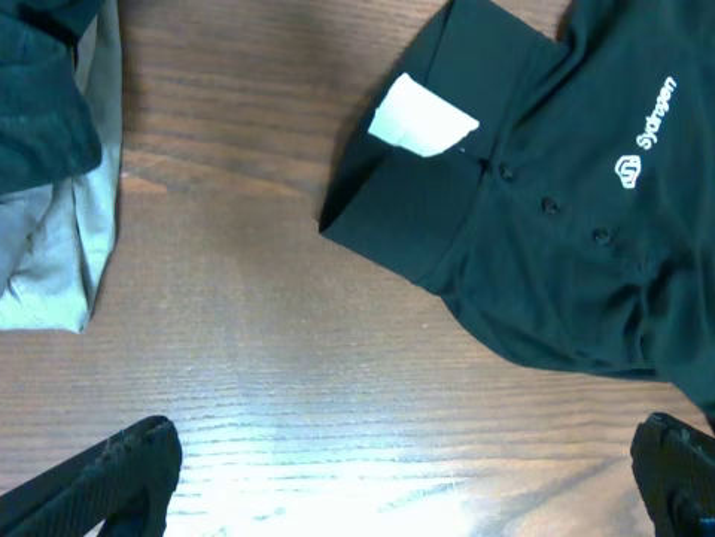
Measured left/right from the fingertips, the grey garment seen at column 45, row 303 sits 176 mm to the left.
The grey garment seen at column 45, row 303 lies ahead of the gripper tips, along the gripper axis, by 130 mm.
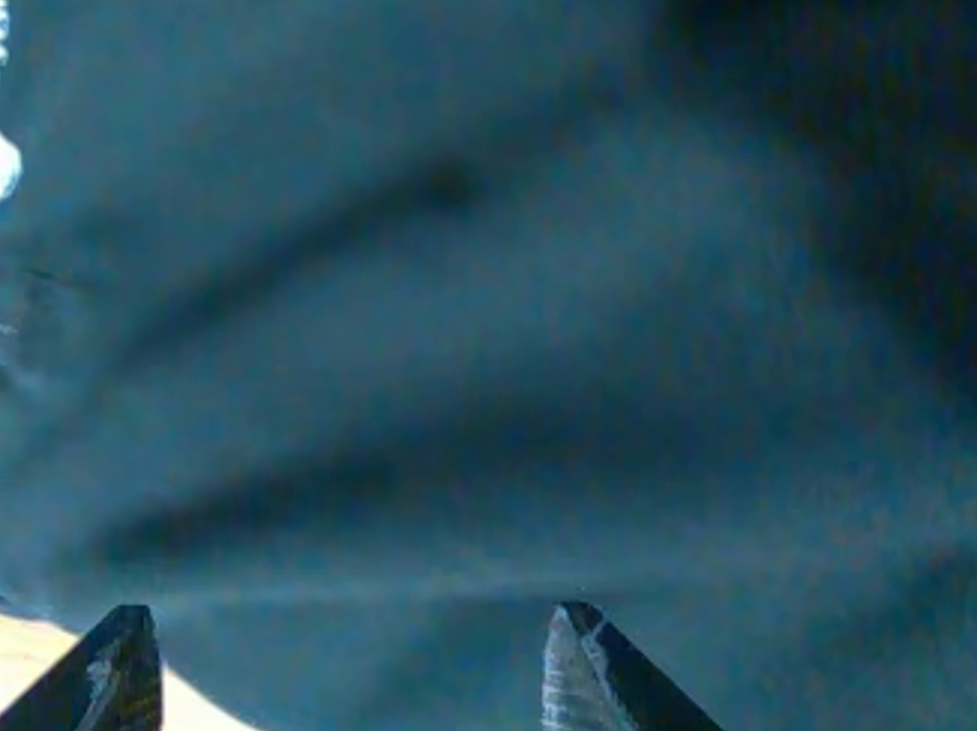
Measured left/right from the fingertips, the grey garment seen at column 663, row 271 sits 52 mm to the right.
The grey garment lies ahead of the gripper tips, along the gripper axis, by 80 mm.
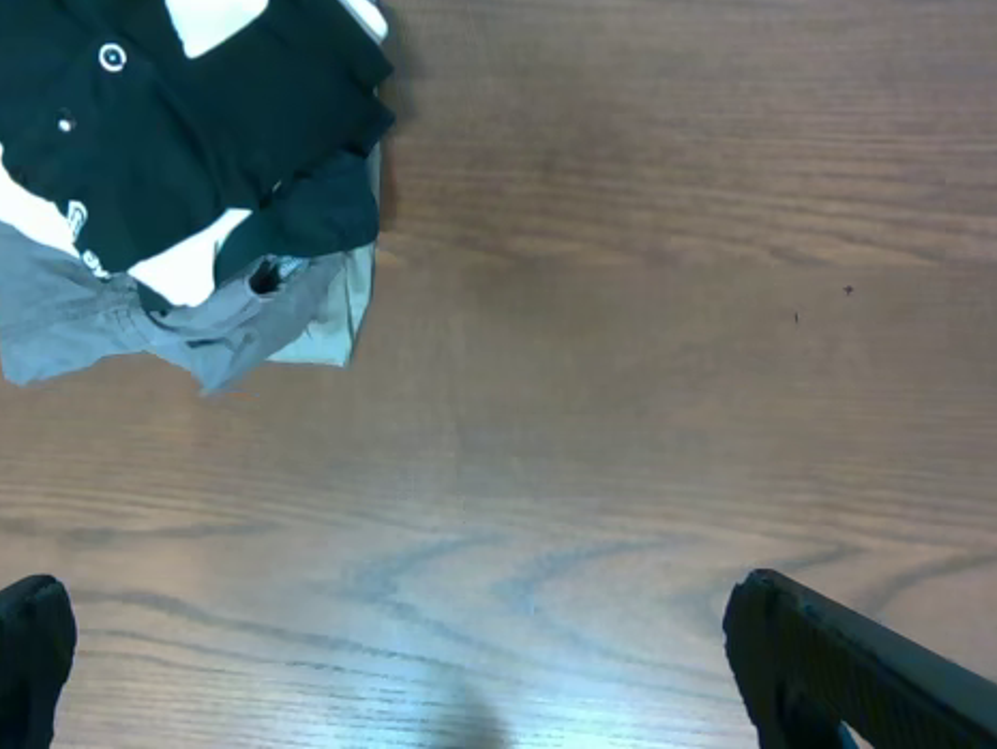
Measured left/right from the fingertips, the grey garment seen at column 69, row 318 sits 208 mm to the left.
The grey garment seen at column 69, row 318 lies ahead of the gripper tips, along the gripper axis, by 332 mm.
